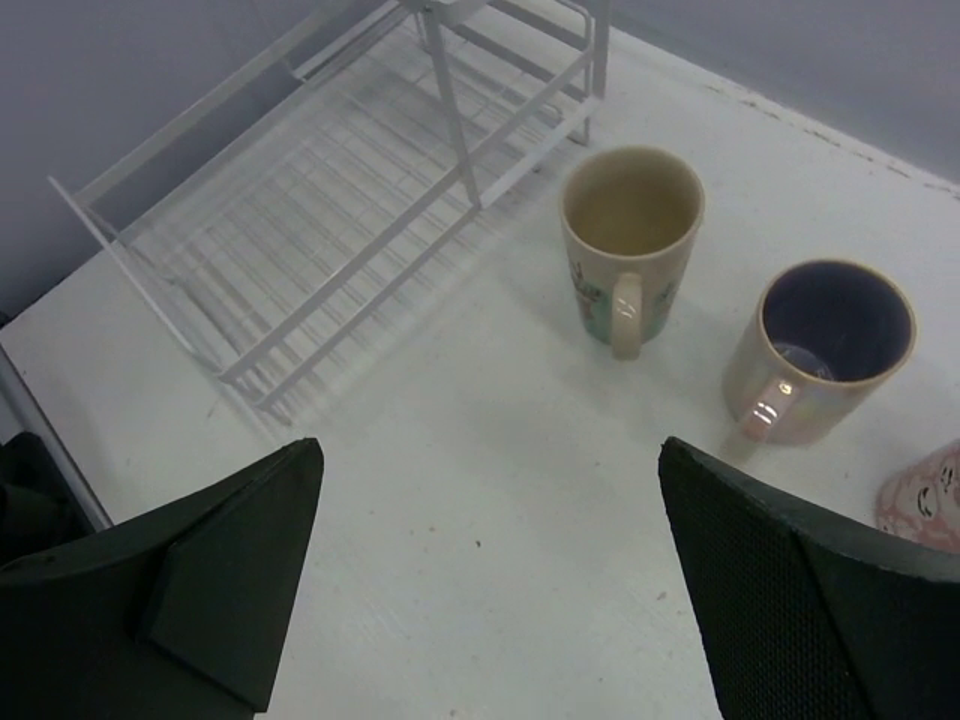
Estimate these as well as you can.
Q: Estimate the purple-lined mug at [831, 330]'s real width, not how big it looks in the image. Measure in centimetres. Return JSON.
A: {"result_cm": 8.4}
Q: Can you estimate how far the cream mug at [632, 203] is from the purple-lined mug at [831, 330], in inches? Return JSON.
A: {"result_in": 6.3}
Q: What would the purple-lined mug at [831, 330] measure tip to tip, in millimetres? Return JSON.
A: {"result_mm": 133}
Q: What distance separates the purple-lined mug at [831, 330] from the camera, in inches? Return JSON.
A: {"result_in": 15.5}
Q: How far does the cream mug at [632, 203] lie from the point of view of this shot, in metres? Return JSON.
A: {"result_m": 0.417}
